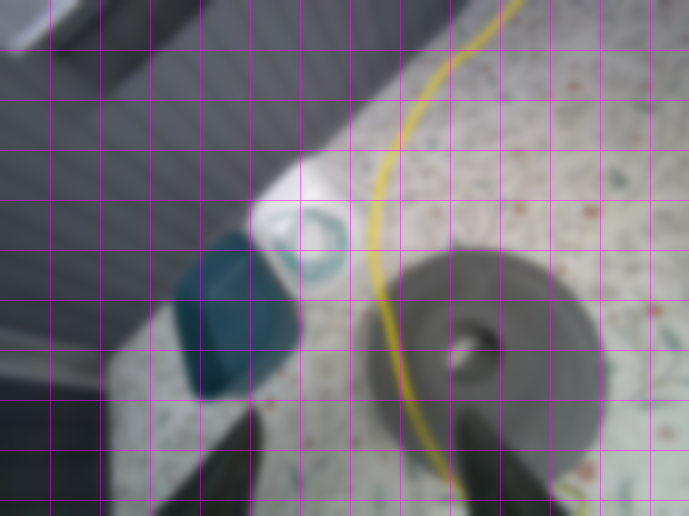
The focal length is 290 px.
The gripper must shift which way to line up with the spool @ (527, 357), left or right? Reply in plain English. To reach the spool @ (527, 357), the hand has to go right.
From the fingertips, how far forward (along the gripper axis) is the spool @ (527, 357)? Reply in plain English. The approach-axis offset between the TCP and the spool @ (527, 357) is 12.1 centimeters.
